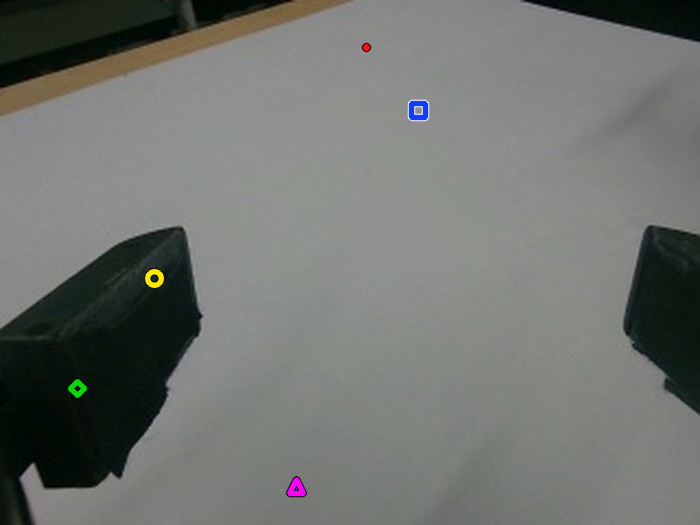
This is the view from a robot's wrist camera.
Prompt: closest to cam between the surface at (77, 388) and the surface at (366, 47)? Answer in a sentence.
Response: The closer one is the surface at (77, 388).

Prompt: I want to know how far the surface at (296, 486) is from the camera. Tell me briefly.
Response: About 0.167 meters.

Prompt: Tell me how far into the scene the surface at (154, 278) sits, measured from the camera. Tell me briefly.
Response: Estimated at 0.080 meters.

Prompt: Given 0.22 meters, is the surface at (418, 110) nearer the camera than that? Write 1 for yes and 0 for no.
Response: 0

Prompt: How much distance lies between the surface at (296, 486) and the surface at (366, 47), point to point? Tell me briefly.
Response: About 0.401 meters, straight-line.

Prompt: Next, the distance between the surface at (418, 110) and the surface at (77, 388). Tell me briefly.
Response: About 0.340 meters.

